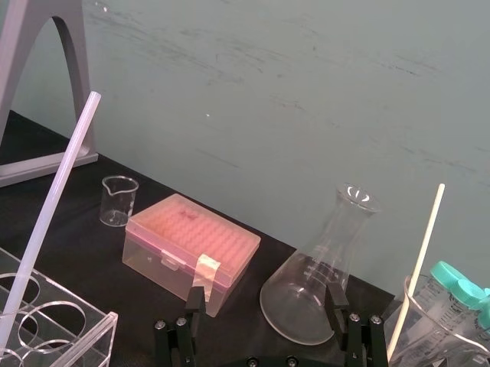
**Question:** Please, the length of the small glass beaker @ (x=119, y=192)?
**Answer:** 6.0 cm

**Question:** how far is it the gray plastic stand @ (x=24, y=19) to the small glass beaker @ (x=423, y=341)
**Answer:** 46.4 cm

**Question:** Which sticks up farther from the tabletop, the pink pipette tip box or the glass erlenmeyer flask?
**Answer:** The glass erlenmeyer flask

